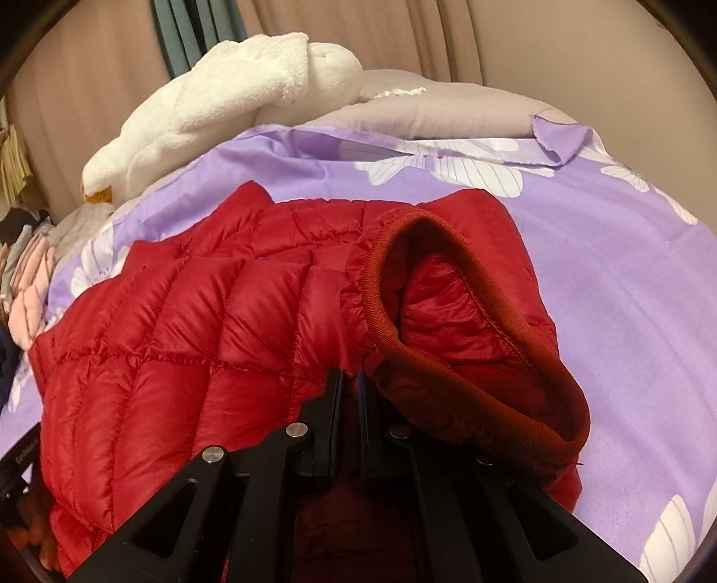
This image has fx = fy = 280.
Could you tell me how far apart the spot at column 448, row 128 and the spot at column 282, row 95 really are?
Approximately 208 millimetres
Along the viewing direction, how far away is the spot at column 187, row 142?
Approximately 284 millimetres
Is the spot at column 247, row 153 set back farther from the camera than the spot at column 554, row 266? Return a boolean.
True
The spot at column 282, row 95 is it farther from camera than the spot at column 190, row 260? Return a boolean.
True
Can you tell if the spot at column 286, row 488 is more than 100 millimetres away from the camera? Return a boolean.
False
